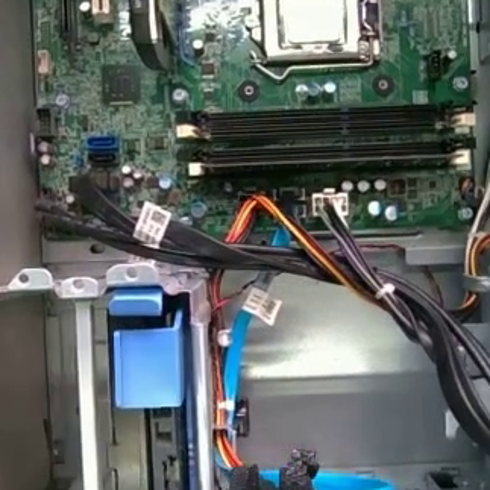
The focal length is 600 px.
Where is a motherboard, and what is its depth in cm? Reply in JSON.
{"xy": [241, 40], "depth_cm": 33.6}
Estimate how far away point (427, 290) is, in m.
0.347
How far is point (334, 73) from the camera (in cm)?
33.5
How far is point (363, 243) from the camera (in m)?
0.344
